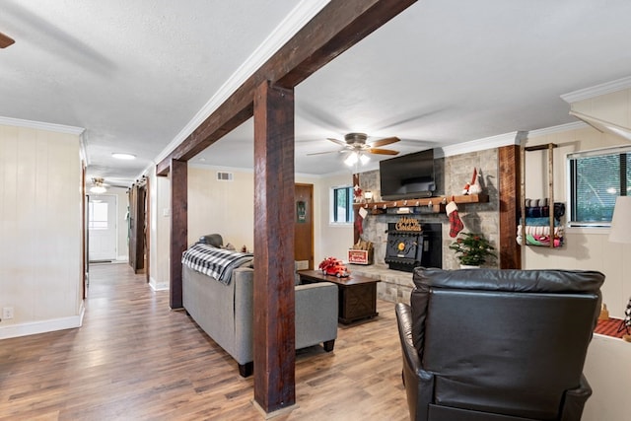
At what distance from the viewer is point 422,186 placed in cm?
503

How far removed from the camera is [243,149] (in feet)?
16.5

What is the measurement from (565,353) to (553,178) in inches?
118

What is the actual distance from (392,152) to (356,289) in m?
1.83

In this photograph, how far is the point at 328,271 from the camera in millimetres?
4168

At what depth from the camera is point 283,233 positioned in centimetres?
211

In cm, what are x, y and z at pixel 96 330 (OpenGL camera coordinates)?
(-247, -136, -366)

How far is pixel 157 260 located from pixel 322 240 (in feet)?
11.7

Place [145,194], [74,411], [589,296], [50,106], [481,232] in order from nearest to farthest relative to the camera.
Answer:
[589,296] < [74,411] < [50,106] < [481,232] < [145,194]

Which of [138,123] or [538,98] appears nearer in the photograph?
[538,98]

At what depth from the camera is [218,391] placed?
94.2 inches

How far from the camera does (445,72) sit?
2.42 metres

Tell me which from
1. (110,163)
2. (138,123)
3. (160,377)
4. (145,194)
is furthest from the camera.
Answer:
(145,194)

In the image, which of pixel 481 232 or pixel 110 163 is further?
pixel 110 163

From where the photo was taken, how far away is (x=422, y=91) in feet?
9.09

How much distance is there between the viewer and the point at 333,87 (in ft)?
8.87

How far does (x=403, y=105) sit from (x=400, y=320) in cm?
202

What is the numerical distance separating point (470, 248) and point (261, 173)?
3.33 metres

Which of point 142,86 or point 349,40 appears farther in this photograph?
point 142,86

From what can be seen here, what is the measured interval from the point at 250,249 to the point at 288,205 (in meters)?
4.86

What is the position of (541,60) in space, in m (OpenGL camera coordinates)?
(1.56, 1.03, -2.23)

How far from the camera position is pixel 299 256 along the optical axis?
7664mm

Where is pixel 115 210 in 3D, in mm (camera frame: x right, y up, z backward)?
(-6218, 0, -10117)
